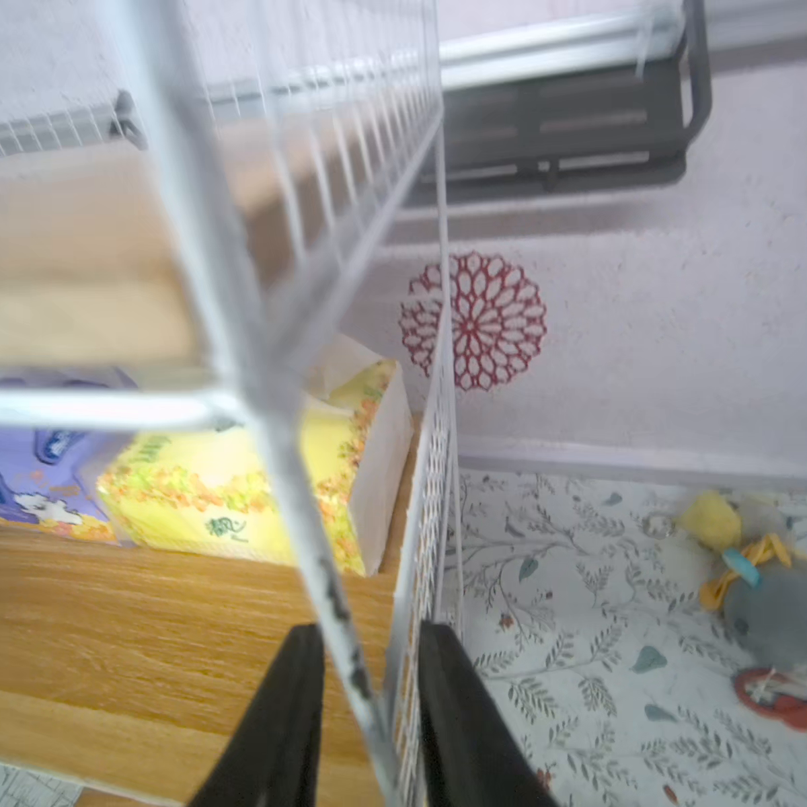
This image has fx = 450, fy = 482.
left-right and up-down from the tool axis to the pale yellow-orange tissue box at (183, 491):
Left by 8.0 cm; down by 3.2 cm
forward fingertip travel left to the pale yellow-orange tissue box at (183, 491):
9.2 cm
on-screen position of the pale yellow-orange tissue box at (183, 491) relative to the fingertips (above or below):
Above
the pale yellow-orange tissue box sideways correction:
Left by 8.0 cm
